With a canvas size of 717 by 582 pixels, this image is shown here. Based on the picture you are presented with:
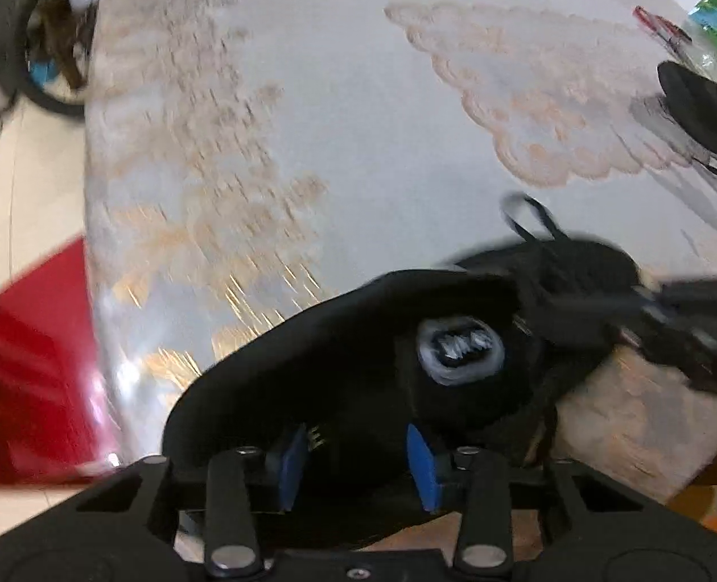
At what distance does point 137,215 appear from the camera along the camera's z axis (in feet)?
0.902

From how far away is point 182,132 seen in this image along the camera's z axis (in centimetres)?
31.0

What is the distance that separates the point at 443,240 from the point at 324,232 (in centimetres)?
8.1

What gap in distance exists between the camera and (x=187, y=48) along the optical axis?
0.360 metres

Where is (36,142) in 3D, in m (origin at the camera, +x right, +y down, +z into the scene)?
(-1.237, -0.612, 1.219)

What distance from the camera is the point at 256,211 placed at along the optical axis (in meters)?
0.283

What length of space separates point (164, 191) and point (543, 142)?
319 mm

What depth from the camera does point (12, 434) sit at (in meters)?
0.481

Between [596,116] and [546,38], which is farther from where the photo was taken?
[546,38]

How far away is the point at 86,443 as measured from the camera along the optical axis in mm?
498

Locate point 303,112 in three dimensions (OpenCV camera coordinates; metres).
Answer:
(-0.045, -0.148, 0.327)

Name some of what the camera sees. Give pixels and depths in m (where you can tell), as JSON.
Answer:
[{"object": "bicycle wheel", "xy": [46, 38]}, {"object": "shoe", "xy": [348, 374]}, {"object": "desk", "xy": [348, 131], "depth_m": 0.322}]

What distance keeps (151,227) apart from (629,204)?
0.400 m

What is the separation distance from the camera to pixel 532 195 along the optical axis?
315mm

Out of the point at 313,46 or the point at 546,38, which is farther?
the point at 546,38

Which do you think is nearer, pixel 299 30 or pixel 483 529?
pixel 483 529

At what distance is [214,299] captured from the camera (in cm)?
25.5

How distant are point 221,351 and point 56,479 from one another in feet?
2.126
